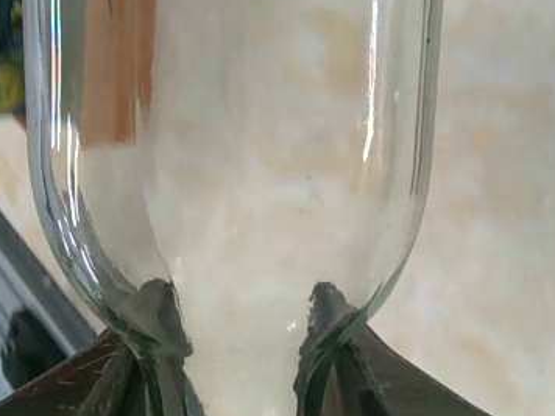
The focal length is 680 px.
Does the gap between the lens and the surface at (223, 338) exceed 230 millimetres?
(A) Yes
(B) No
(B)
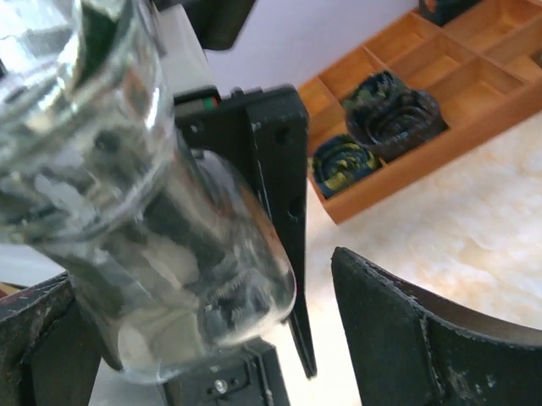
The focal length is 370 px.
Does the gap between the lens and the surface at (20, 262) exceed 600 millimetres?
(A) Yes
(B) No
(B)
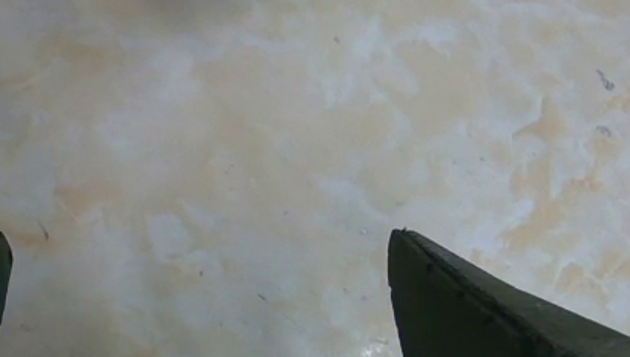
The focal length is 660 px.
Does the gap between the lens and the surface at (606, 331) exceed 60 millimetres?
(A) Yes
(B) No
(A)
